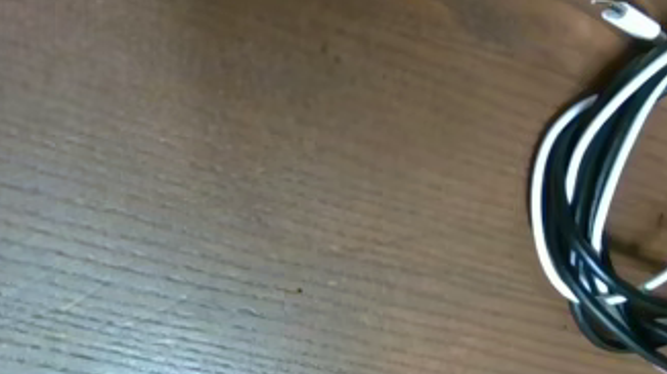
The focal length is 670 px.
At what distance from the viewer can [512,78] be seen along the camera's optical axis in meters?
0.203

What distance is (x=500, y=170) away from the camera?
8.14 inches

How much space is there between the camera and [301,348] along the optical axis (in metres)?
0.201

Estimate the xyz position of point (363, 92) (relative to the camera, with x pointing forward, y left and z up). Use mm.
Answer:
(194, -9, 27)

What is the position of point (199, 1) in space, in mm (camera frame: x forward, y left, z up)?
(182, 35, 48)

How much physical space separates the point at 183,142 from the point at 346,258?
0.058 metres

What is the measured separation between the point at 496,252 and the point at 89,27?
0.134m

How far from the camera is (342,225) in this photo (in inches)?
7.81

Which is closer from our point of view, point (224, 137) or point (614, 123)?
point (224, 137)

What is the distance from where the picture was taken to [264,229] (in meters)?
0.194

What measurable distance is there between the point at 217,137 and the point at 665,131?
0.147m

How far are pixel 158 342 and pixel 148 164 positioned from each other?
2.00 inches

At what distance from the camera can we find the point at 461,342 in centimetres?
21.2

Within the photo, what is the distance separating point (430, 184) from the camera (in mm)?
202

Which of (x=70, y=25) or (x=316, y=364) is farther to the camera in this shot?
(x=316, y=364)

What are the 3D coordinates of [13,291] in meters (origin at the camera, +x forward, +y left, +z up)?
(0.182, 0.085, -0.028)

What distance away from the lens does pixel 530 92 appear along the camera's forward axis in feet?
0.673

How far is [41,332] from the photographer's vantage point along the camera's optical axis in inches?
7.27

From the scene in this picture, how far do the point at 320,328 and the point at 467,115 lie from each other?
0.079m

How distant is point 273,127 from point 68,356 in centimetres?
8.5

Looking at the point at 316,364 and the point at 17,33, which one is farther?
the point at 316,364
